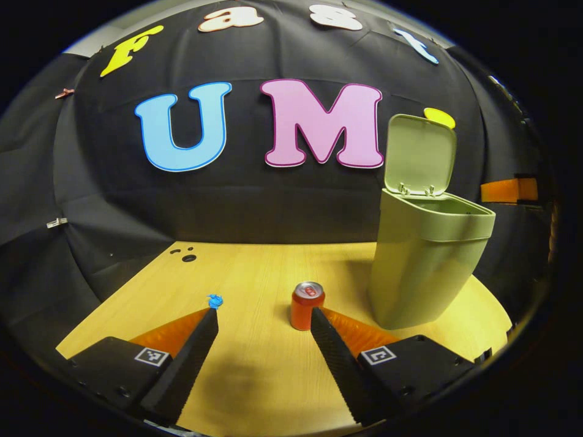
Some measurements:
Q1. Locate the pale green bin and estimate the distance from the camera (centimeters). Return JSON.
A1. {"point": [423, 268], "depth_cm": 24.6}

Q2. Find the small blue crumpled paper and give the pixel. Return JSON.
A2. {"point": [215, 301]}

